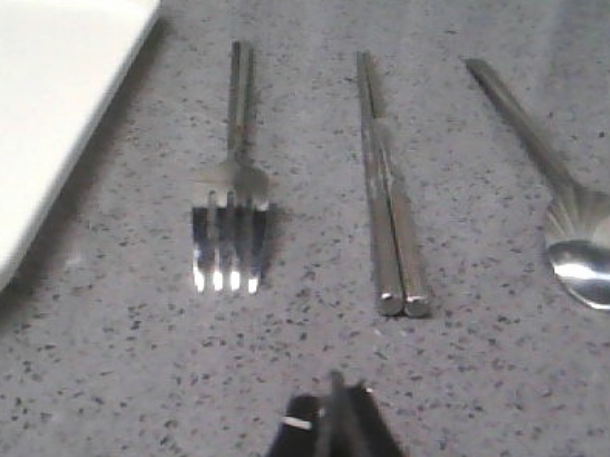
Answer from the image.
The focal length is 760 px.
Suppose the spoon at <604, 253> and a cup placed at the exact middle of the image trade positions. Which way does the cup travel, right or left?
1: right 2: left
1
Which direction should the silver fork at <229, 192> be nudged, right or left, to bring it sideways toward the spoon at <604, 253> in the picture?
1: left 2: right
2
